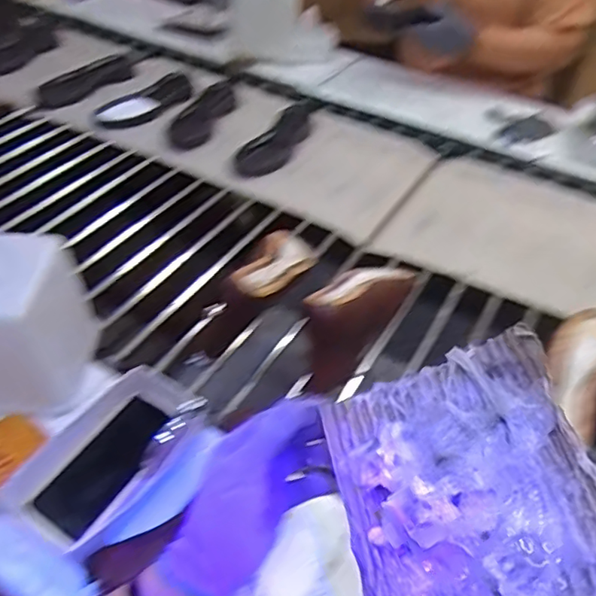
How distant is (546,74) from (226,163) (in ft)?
2.96

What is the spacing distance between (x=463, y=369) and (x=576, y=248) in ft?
2.35

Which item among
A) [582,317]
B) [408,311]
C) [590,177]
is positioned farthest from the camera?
[590,177]

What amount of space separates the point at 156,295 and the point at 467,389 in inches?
24.47

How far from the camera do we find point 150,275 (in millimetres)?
872

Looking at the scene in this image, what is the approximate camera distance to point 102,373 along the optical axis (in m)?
0.70

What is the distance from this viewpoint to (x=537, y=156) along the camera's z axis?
1.12 meters

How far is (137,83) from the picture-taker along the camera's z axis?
4.559 ft

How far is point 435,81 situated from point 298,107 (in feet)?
1.17

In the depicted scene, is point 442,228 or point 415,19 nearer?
point 442,228

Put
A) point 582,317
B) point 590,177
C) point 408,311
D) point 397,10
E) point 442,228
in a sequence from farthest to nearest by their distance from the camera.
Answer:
point 397,10, point 590,177, point 442,228, point 408,311, point 582,317

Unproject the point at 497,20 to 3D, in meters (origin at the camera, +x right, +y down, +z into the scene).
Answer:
(0.451, -0.625, 1.227)

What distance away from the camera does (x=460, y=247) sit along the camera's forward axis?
0.93 meters

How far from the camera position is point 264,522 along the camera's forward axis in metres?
0.37

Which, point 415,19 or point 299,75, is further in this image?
point 299,75

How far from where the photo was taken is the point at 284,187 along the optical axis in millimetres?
1057

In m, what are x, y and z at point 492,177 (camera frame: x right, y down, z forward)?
(0.399, -0.247, 1.110)

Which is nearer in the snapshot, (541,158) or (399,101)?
(541,158)

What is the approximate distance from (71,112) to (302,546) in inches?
43.51

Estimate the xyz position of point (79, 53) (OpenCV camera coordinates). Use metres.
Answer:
(-0.578, -0.649, 1.484)

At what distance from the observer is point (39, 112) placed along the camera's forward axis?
1.25 meters

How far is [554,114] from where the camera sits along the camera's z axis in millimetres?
1232

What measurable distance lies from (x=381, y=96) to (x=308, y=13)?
276 millimetres
